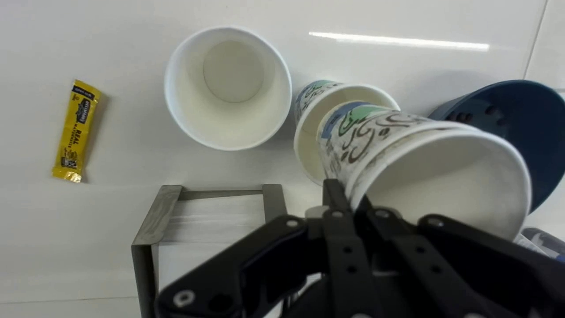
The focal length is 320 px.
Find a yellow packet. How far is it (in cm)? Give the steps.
Pixel: (85, 94)
Edges: (63, 128), (88, 134)
Apparent span = sqrt((88 - 63)^2 + (134 - 128)^2) = 26 px
True span ≈ 2.5 cm
Distance = focal length * true span / apparent span = 320 * 2.5 / 26 = 30.8 cm
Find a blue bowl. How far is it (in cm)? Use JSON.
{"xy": [514, 108], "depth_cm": 35.3}
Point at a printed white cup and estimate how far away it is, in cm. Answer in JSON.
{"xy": [438, 168], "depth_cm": 18.1}
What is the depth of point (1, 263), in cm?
38.8
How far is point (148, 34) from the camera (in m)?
0.31
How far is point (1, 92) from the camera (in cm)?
31.3
